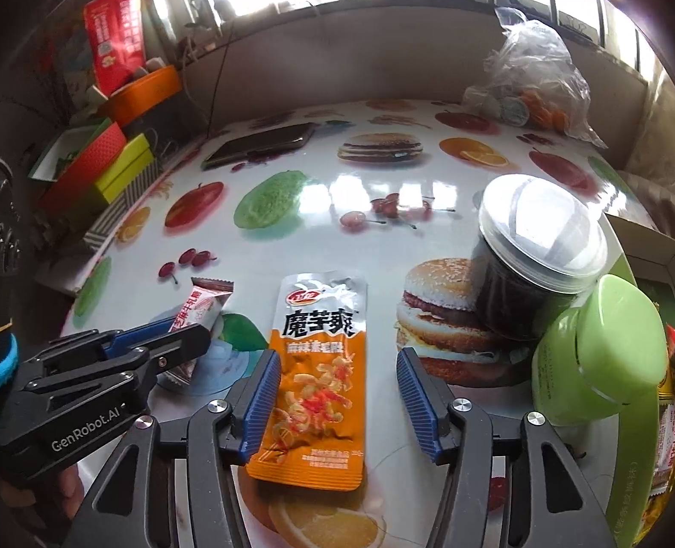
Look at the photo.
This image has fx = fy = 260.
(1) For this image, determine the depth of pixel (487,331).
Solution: 12.3 cm.
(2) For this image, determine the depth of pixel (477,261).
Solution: 12.5 cm.
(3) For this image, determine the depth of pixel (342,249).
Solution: 17.8 cm.
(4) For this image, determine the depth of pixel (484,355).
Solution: 11.6 cm.
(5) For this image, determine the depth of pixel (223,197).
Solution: 26.1 cm.
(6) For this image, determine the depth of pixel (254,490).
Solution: 9.2 cm.
